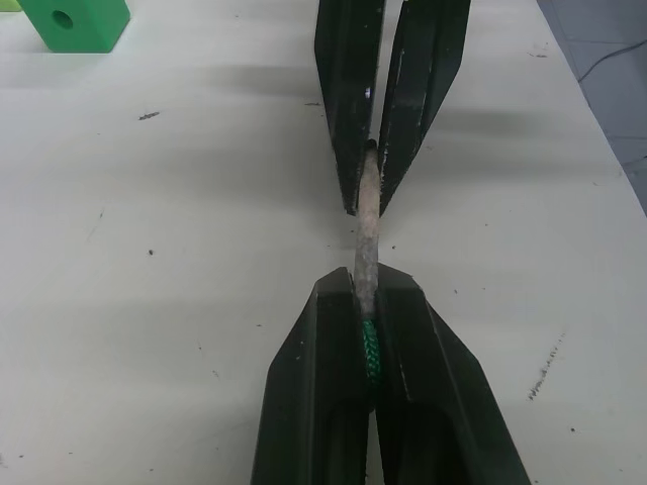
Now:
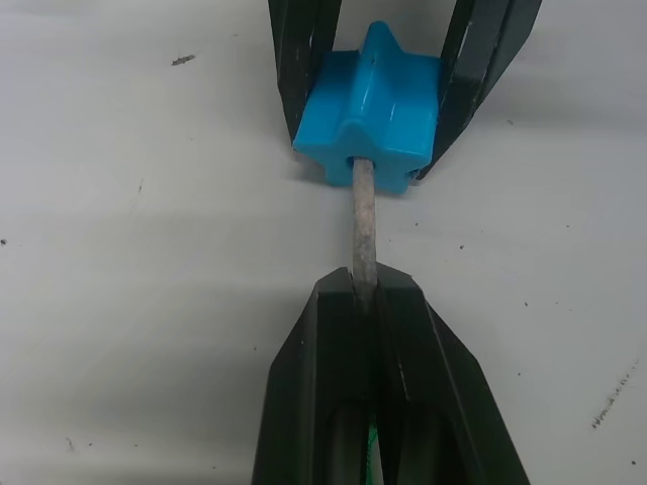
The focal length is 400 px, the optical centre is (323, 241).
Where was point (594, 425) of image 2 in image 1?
[531, 397]
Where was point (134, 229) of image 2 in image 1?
[94, 251]
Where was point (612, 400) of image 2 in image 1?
[544, 372]
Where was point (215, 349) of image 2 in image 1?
[163, 351]
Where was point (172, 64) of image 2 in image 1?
[139, 119]
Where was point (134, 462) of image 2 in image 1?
[70, 471]
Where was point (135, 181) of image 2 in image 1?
[99, 211]
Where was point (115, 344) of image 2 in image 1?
[64, 354]
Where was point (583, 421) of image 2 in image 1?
[521, 394]
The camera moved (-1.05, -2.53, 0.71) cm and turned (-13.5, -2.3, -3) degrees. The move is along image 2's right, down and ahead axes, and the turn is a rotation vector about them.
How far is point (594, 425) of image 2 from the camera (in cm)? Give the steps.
In image 1: (531, 397)
Lens distortion: small
With the camera's turn undone = (531, 397) rotated by (13.5, 2.3, 3) degrees = (532, 308)
Shift in y = 308 - 425 = -117 px
Pixels from centre = 308 - 241 = 67 px
Depth = (focal length · move down - pixels from centre · move ahead) / shift = (400 · (-2.53) - 67 · 0.71) / (-117) = (-1012 - 47.57) / (-117) = -1059.57 / (-117) = 9.1 cm
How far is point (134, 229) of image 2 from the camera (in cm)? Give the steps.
In image 1: (94, 251)
Lens distortion: small
With the camera's turn undone = (94, 251) rotated by (13.5, 2.3, 3) degrees = (112, 145)
Shift in y = 145 - 229 = -84 px
Pixels from centre = 145 - 241 = -96 px
Depth = (focal length · move down - pixels from centre · move ahead) / shift = (400 · (-2.53) - (-96) · 0.71) / (-84) = (-1012 - (-68.16)) / (-84) = -943.84 / (-84) = 11.2 cm
